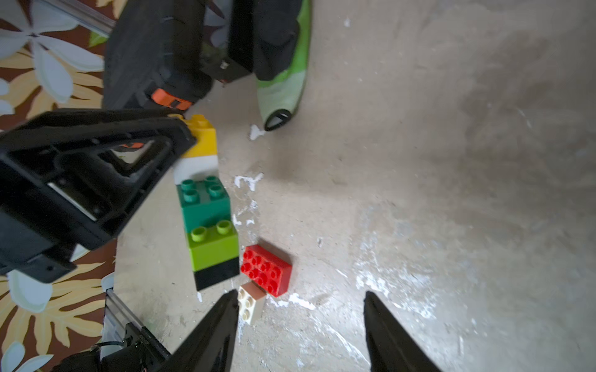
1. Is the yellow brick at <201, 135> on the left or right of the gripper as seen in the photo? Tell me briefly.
My answer: left.
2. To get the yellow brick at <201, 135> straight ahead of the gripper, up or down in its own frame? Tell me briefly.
It's up.
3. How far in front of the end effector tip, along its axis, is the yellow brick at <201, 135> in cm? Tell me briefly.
8.8 cm ahead.
